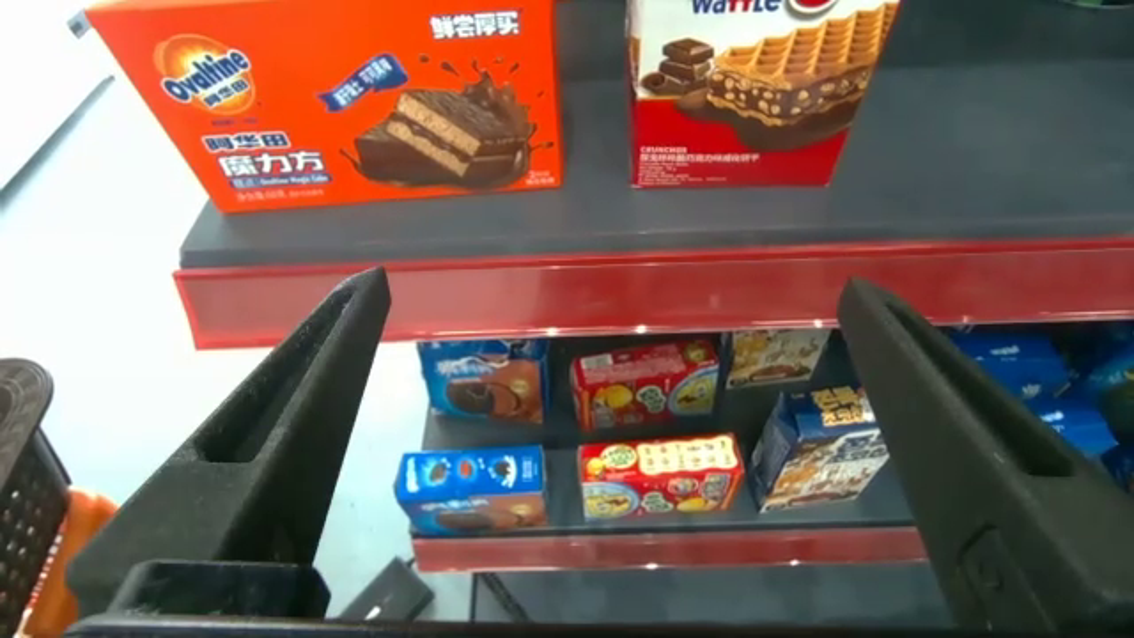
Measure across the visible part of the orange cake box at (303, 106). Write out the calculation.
Real size: about 16.1 cm
Endpoints: (149, 106), (557, 106)
Size in the image = 557 - 149 = 408 px
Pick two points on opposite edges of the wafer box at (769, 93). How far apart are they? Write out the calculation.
Real size: about 9.3 cm
Endpoints: (633, 93), (863, 93)
Size in the image = 863 - 633 = 230 px
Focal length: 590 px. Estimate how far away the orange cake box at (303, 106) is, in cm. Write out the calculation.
Depth = focal length * real size / size in the image = 590 * 16.1 / 408 = 23.3 cm
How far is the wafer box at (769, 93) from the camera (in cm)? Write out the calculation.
Depth = focal length * real size / size in the image = 590 * 9.3 / 230 = 23.9 cm
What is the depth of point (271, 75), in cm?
22.4
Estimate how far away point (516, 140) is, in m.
0.25
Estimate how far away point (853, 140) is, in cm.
29.6
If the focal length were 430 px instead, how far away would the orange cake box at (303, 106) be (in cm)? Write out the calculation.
Depth = focal length * real size / size in the image = 430 * 16.1 / 408 = 17.0 cm
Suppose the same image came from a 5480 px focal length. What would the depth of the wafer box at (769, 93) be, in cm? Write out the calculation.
Depth = focal length * real size / size in the image = 5480 * 9.3 / 230 = 221.6 cm
